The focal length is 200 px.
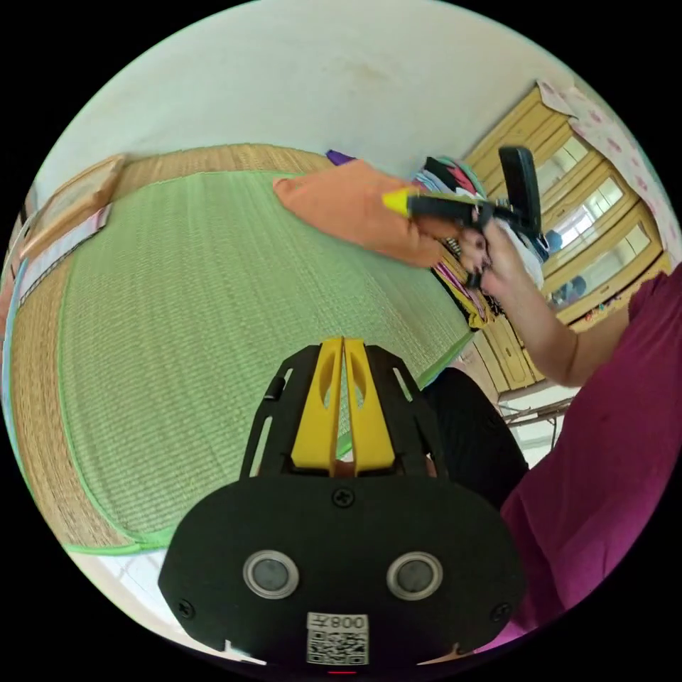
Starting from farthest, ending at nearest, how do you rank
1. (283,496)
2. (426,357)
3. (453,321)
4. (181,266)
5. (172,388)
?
(453,321)
(426,357)
(181,266)
(172,388)
(283,496)

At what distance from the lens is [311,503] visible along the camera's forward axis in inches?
1.80

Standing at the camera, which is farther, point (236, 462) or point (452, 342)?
point (452, 342)

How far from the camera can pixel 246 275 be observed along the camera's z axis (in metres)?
0.33

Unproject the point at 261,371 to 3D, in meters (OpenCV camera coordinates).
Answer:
(-0.119, 0.037, 0.275)

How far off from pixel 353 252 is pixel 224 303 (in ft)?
1.15

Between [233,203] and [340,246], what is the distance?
12.31 inches

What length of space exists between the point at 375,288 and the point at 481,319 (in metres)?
0.43

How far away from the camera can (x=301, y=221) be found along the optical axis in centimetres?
45.8

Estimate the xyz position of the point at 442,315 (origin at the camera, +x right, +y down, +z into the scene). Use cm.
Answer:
(31.4, -9.8, 58.2)

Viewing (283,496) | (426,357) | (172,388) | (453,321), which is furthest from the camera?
(453,321)

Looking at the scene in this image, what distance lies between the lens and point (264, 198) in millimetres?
449

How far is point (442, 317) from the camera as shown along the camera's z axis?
1.889 ft

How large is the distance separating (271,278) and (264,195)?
13.52 inches

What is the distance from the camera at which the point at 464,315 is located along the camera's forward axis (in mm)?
658

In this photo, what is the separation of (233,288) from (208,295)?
0.04 meters

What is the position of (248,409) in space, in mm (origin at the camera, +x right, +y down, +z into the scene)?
(-130, 86, 246)

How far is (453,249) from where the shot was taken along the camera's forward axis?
22.71 inches

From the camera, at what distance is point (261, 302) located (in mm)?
322

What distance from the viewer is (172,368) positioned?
22.0 cm

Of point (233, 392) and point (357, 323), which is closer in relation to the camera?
point (233, 392)

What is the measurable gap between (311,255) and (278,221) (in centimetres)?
13.8

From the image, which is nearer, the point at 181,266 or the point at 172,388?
the point at 172,388
